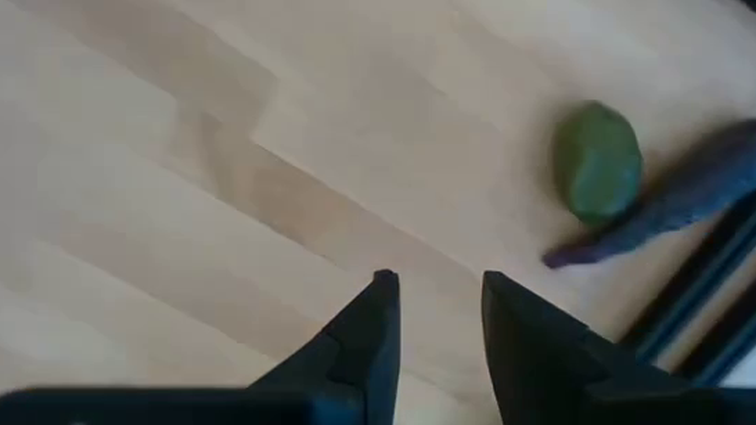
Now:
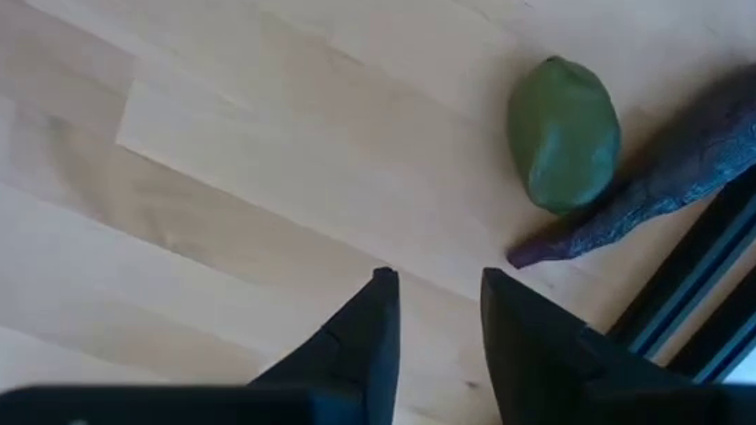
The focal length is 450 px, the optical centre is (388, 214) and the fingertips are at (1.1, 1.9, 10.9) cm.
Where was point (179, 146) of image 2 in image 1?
[298, 146]
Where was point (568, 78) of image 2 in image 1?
[604, 118]
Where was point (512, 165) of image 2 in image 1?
[554, 182]
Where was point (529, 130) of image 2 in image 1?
[570, 156]
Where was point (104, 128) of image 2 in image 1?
[244, 127]
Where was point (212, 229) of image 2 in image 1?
[310, 215]
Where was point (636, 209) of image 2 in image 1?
[650, 225]
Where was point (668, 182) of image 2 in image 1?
[676, 205]
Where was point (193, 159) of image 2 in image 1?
[306, 158]
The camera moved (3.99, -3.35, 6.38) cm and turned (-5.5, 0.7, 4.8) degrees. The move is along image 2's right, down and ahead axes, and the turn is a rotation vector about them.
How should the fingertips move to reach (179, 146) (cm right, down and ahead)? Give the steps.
Match in image 1: (298, 146)
Lens distortion: small
Corrected for the turn = (298, 146) rotated by (5.5, -0.7, -4.8) degrees = (283, 109)
Disparity in x = 283 - 179 = 104 px
Pixels from centre = 283 - 388 = -105 px
Depth = (focal length · move right - pixels from centre · move ahead) / disparity = (450 · 3.99 - (-105) · 6.38) / 104 = (1795.5 - (-669.9)) / 104 = 2465.4 / 104 = 23.7 cm
Right of the camera = (x - centre x) · depth / focal length = (179 - 388) · 23.7 / 450 = -11.0 cm
Down from the camera = (y - centre y) · depth / focal length = (146 - 214) · 23.7 / 450 = -3.6 cm
Offset = (right, down, depth) - fingertips = (-11.0, -3.6, 23.7) - (1.1, 1.9, 10.9) = (-12.1, -5.5, 12.8) cm
Between the fingers? no
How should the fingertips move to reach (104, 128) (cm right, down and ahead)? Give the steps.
Match in image 1: (244, 127)
Lens distortion: small
Corrected for the turn = (244, 127) rotated by (5.5, -0.7, -4.8) degrees = (226, 94)
Disparity in x = 226 - 104 = 122 px
Pixels from centre = 226 - 388 = -162 px
Depth = (focal length · move right - pixels from centre · move ahead) / disparity = (450 · 3.99 - (-162) · 6.38) / 122 = (1795.5 - (-1033.56)) / 122 = 2829.06 / 122 = 23.2 cm
Right of the camera ≈ -14.8 cm
Down from the camera ≈ -4.5 cm
Offset = (right, down, depth) - fingertips = (-14.8, -4.5, 23.2) - (1.1, 1.9, 10.9) = (-15.9, -6.4, 12.3) cm
Between the fingers? no
